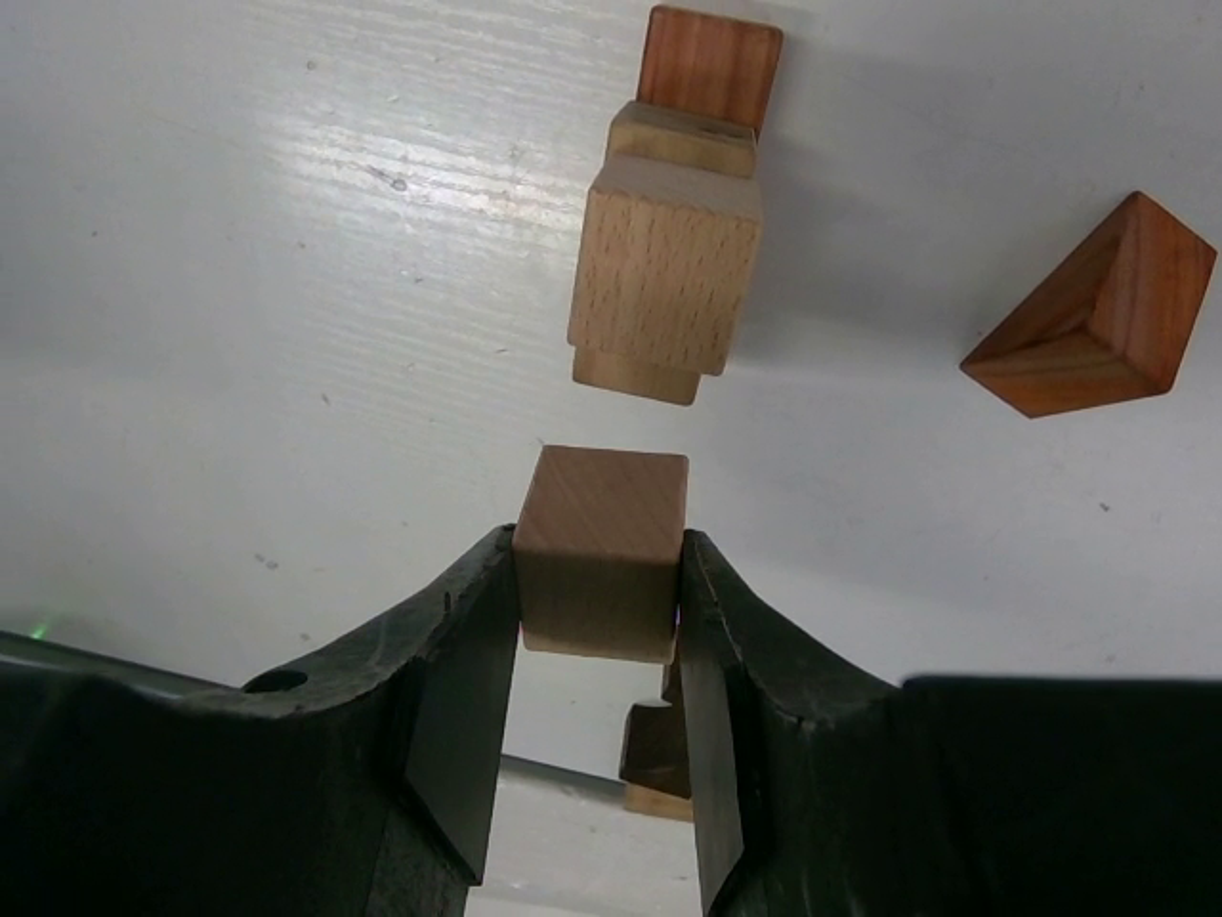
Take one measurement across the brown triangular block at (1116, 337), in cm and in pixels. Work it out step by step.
Physical span ≈ 4.0 cm
Endpoints: (1052, 273), (1169, 391)
Span in the image = √((1169 - 1052)² + (391 - 273)²) = 166 px
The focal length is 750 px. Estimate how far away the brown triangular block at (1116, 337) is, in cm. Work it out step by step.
Depth = focal length · physical span / span in the image = 750 · 4.0 / 166 = 18.1 cm
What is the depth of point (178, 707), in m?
0.04
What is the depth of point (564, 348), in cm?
22.3
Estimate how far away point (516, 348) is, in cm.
22.5
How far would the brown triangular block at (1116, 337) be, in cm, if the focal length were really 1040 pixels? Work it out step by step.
Depth = focal length · physical span / span in the image = 1040 · 4.0 / 166 = 25.1 cm
